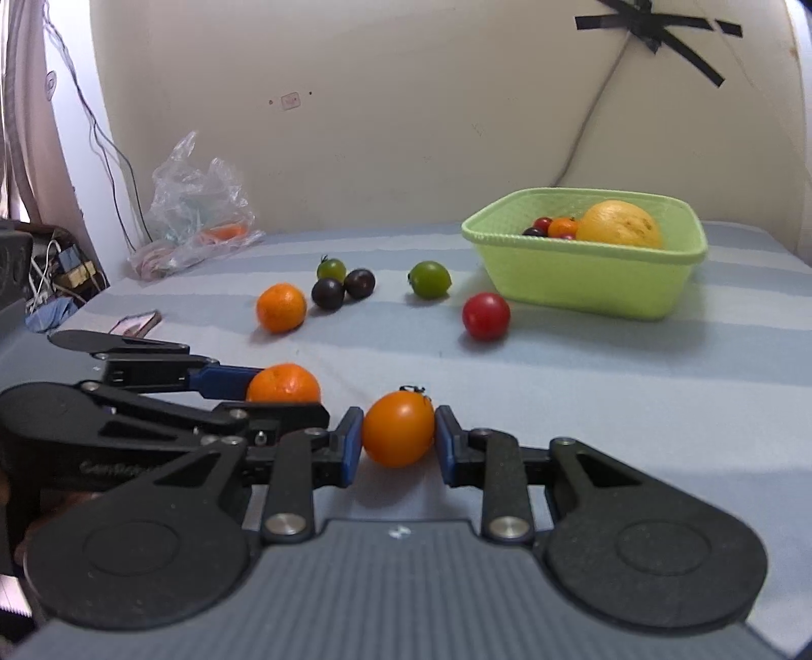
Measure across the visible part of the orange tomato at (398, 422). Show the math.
Physical size ≈ 2.9 cm
Edge pixels: (398, 389), (398, 467)
Apparent size = 467 − 389 = 78 px
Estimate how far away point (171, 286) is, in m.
0.49
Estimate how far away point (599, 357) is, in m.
0.19
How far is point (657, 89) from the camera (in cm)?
29.9
